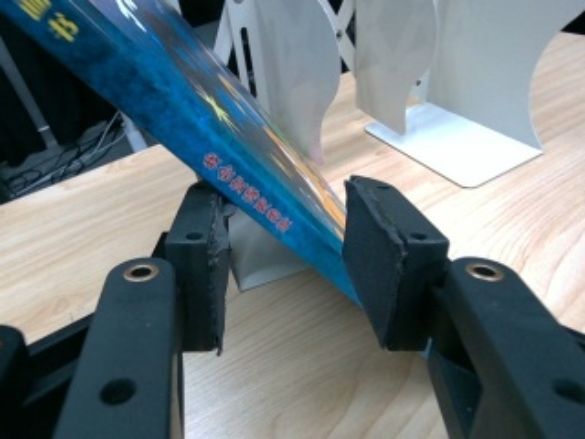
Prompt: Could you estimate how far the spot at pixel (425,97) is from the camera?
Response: About 43.9 centimetres

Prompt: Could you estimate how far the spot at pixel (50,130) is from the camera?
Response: About 170.8 centimetres

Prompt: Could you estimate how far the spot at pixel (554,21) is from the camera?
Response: About 30.6 centimetres

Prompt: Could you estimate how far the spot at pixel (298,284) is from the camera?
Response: About 27.1 centimetres

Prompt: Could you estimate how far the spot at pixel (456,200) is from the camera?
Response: About 32.1 centimetres

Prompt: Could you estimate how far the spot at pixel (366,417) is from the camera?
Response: About 20.3 centimetres

